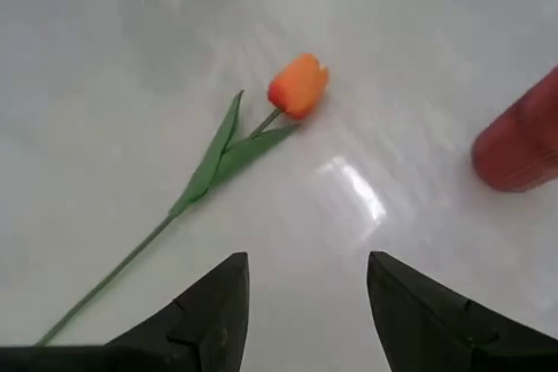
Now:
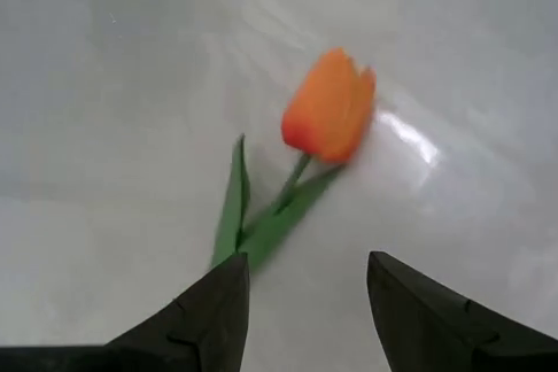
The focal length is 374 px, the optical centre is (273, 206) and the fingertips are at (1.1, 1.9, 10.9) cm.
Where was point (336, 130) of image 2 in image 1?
[301, 98]
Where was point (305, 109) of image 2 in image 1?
[285, 81]
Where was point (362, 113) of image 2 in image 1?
[318, 92]
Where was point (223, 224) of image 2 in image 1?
[215, 141]
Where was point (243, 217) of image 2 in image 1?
[228, 141]
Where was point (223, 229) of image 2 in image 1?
[214, 144]
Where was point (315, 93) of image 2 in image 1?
[292, 73]
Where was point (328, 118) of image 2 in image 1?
[298, 90]
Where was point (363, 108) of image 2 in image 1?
[319, 90]
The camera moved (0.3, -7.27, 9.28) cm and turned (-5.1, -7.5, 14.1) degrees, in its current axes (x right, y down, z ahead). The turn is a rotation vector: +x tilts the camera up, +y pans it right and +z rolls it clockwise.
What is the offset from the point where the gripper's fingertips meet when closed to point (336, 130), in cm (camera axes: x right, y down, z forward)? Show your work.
Match in image 1: (301, 98)
Lens distortion: small
Without the rotation = (301, 98) rotated by (5.1, 7.5, -14.1) degrees = (319, 49)
Disparity in y = 49 - 130 = -81 px
Pixels from centre = 49 - 206 = -157 px
Depth = (focal length * move down - pixels from centre * move ahead) / disparity = (374 * (-7.27) - (-157) * 9.28) / (-81) = (-2718.98 - (-1456.96)) / (-81) = -1262.02 / (-81) = 15.6 cm
Right of the camera = (x - centre x) * depth / focal length = (336 - 273) * 15.6 / 374 = 2.6 cm
Down from the camera = (y - centre y) * depth / focal length = (130 - 206) * 15.6 / 374 = -3.2 cm
Offset = (right, down, depth) - fingertips = (2.6, -3.2, 15.6) - (1.1, 1.9, 10.9) = (1.5, -5.1, 4.7) cm
Is that point where the fingertips would close? no
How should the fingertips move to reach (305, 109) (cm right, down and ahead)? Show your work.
Match in image 1: (285, 81)
Lens distortion: small
Without the rotation = (285, 81) rotated by (5.1, 7.5, -14.1) degrees = (299, 37)
Disparity in y = 37 - 109 = -72 px
Pixels from centre = 37 - 206 = -169 px
Depth = (focal length * move down - pixels from centre * move ahead) / disparity = (374 * (-7.27) - (-169) * 9.28) / (-72) = (-2718.98 - (-1568.32)) / (-72) = -1150.66 / (-72) = 16.0 cm
Right of the camera = (x - centre x) * depth / focal length = (305 - 273) * 16.0 / 374 = 1.4 cm
Down from the camera = (y - centre y) * depth / focal length = (109 - 206) * 16.0 / 374 = -4.1 cm
Offset = (right, down, depth) - fingertips = (1.4, -4.1, 16.0) - (1.1, 1.9, 10.9) = (0.3, -6.0, 5.1) cm
Is that point where the fingertips would close? no
